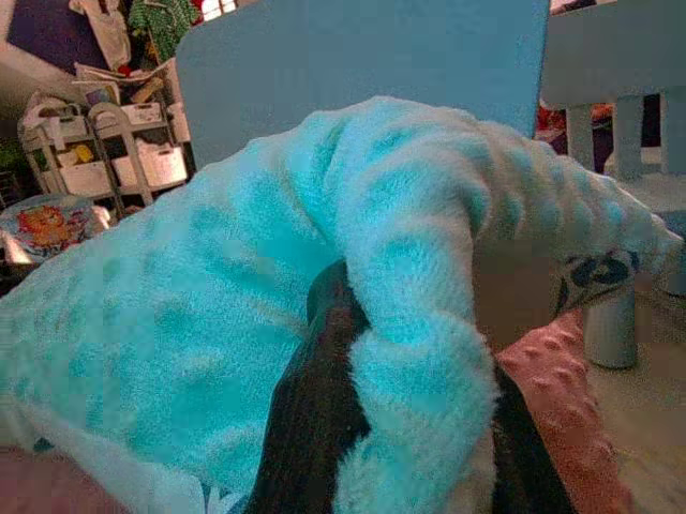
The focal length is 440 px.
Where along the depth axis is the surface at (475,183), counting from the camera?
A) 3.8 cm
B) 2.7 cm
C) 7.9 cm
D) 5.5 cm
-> C)
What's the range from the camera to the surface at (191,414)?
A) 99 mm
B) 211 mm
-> A)
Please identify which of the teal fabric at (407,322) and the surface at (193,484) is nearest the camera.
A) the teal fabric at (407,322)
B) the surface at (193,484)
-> A)
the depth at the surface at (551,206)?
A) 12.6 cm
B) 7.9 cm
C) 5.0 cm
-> A)
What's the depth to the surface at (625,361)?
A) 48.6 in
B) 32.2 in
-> B)
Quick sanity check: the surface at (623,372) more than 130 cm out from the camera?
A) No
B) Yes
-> A)
